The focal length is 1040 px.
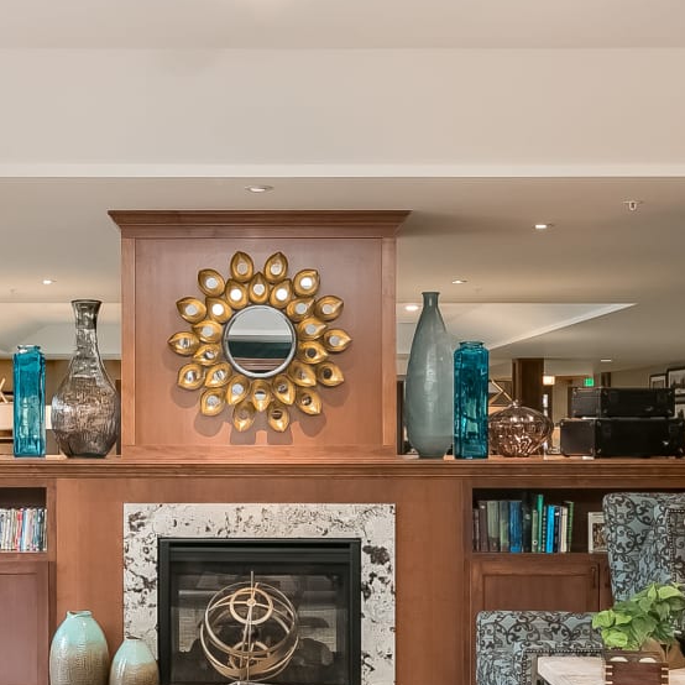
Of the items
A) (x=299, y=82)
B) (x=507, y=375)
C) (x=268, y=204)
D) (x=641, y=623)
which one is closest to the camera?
(x=641, y=623)

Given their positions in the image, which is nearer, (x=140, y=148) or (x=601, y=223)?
(x=140, y=148)

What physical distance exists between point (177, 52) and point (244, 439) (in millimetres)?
1830

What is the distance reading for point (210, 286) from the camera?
4669mm

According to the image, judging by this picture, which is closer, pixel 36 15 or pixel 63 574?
pixel 36 15

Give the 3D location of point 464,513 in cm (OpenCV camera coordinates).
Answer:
(54, 77, 467)

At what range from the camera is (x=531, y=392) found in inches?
580

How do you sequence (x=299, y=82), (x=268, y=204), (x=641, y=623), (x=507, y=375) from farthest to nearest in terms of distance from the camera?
1. (x=507, y=375)
2. (x=268, y=204)
3. (x=299, y=82)
4. (x=641, y=623)

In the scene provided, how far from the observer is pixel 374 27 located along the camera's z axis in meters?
3.33

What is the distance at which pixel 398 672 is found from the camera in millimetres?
4579

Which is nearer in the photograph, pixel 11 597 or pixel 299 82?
pixel 299 82

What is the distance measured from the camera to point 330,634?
4639mm

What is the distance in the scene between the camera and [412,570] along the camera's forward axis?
4.63m

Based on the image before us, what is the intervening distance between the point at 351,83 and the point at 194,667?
259 cm

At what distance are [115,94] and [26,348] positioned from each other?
1612 millimetres

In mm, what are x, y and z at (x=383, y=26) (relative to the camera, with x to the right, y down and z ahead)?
(120, -968, 3324)

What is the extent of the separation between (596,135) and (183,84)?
151 cm

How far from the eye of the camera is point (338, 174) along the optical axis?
403 cm

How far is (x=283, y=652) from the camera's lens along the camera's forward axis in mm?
3548

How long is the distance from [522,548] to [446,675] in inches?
26.6

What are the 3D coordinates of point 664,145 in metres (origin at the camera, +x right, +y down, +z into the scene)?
(1.17, -0.71, 4.02)

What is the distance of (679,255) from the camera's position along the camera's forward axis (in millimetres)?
6030

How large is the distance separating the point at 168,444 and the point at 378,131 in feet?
5.57
